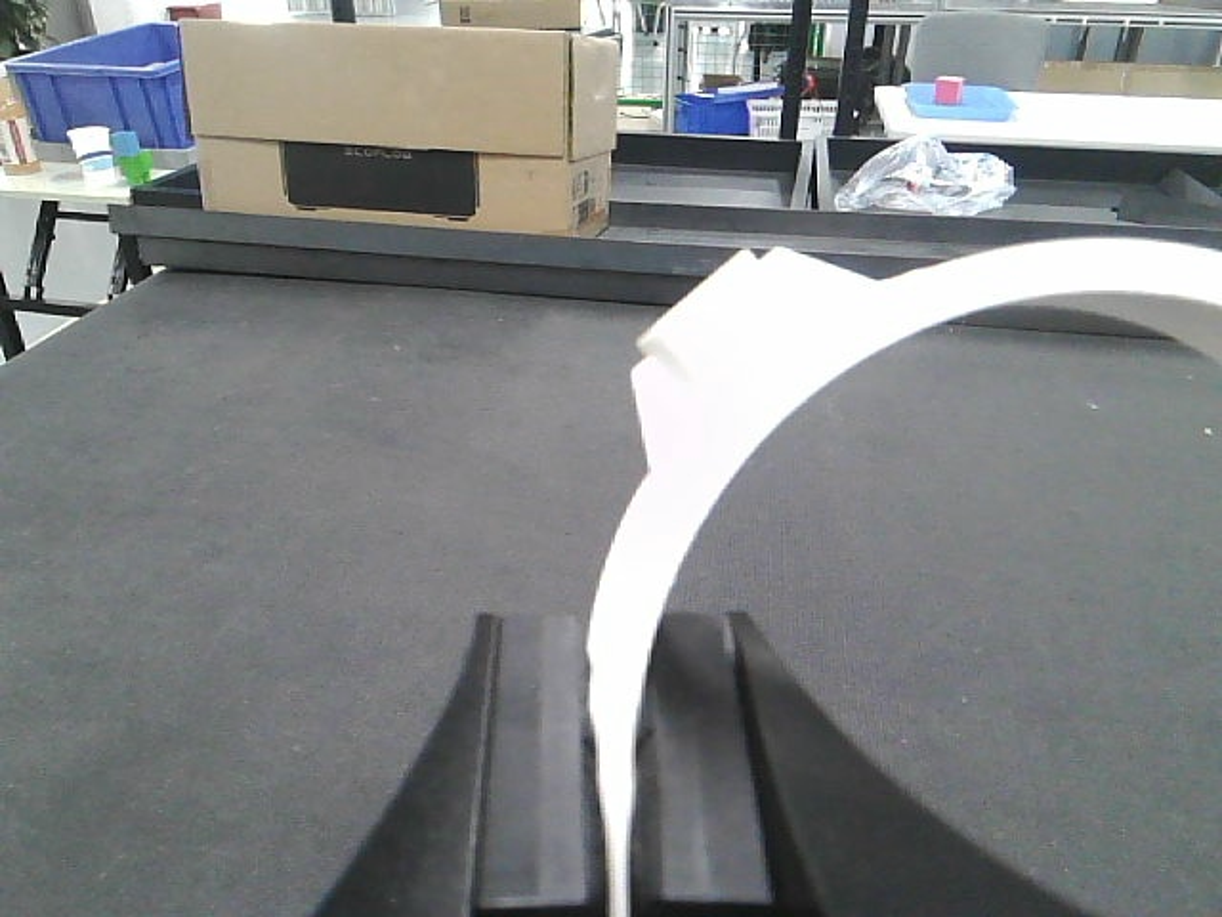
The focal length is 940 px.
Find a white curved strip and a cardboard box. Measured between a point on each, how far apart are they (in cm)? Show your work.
White curved strip: at (764, 381), depth ≈ 11.5 cm
Cardboard box: at (401, 117), depth ≈ 110.5 cm
Offset in the image plane ≈ 44.0 cm
Depth offset = 110.5 - 11.5 = 99.0 cm
Total distance = sqrt(offset in the image plane^2 + depth offset^2) = sqrt(44.0^2 + 99.0^2) = 108.3 cm
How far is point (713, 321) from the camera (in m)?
0.14
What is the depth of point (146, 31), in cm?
220.0
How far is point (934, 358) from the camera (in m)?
1.00
